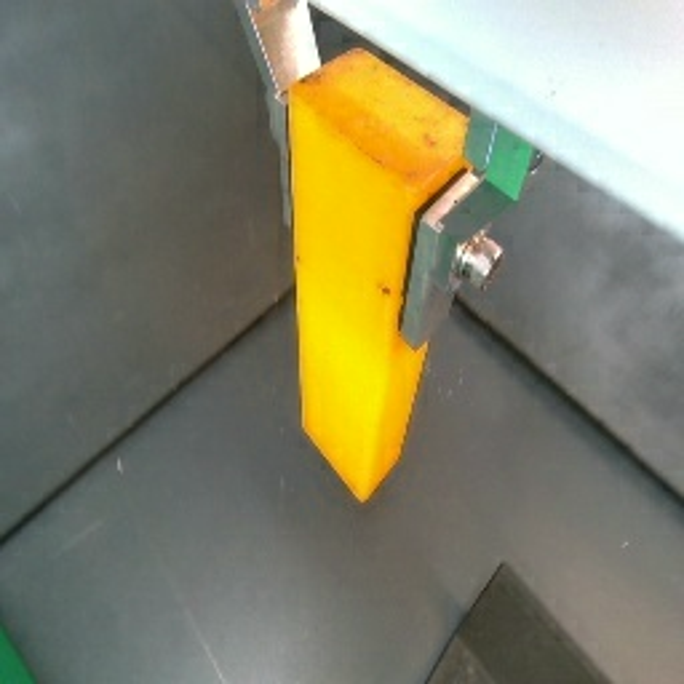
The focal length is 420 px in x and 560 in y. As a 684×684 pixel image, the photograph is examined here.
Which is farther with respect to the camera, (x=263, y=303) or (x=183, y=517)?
(x=263, y=303)

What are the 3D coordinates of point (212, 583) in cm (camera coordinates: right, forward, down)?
(-7.0, 24.0, 10.3)

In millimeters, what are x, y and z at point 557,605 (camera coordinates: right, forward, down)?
(128, 237, 112)

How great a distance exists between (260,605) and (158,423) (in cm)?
11.7

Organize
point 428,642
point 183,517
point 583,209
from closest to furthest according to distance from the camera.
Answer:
1. point 428,642
2. point 183,517
3. point 583,209

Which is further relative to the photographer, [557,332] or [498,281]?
[498,281]

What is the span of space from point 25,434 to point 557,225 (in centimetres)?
36.0

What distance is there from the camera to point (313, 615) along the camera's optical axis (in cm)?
23.4

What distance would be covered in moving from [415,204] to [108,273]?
0.741ft

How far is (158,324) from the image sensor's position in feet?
0.93

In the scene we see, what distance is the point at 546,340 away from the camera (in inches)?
11.65

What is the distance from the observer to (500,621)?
0.694 ft

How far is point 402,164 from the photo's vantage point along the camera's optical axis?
11.3 centimetres

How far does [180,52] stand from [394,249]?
23.7 centimetres

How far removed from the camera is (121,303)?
0.884 feet

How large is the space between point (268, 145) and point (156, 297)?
11.9cm

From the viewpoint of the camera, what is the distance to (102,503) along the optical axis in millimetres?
260

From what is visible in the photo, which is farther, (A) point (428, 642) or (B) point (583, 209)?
(B) point (583, 209)

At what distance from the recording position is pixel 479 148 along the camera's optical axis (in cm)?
9.7

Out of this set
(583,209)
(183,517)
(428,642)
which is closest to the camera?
(428,642)

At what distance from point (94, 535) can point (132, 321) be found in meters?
0.10

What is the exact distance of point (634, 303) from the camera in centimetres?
27.1

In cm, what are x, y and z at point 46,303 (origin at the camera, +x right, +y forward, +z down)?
(-17.2, 24.8, -1.9)
